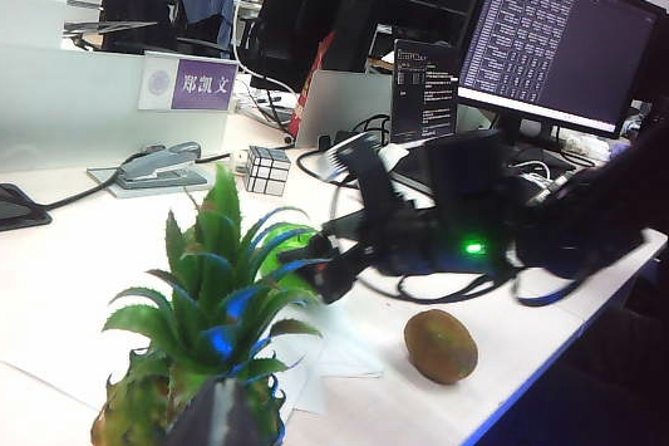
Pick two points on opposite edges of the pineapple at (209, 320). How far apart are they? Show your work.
Real span: about 9.6 cm
Opposite edges: (119, 309), (317, 334)
Apparent span = sqrt((317 - 119)^2 + (334 - 309)^2) = 200 px
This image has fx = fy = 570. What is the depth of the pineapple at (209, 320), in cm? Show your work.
Distance from the camera = focal length * real span / apparent span = 570 * 9.6 / 200 = 27.4 cm
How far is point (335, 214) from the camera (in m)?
0.864
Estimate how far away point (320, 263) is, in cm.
49.3
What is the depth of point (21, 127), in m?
0.739
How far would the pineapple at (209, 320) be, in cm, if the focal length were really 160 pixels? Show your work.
Distance from the camera = focal length * real span / apparent span = 160 * 9.6 / 200 = 7.7 cm
